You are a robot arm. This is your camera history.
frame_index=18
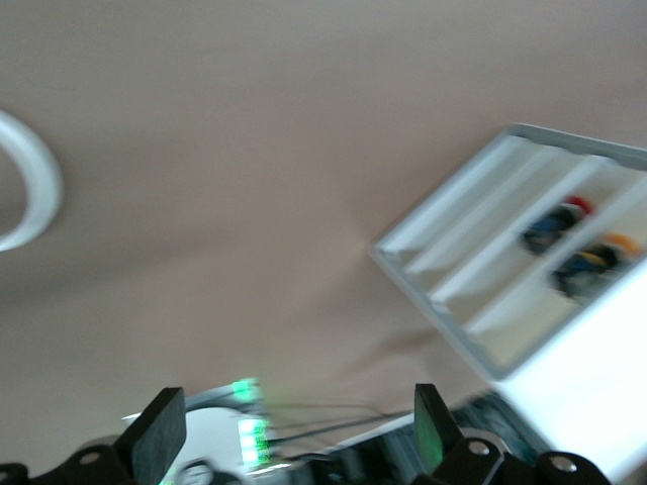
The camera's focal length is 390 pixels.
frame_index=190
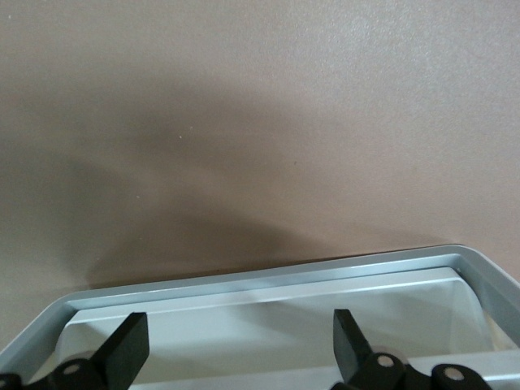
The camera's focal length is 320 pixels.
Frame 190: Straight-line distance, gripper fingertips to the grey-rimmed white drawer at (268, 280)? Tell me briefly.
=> 1.6 inches.
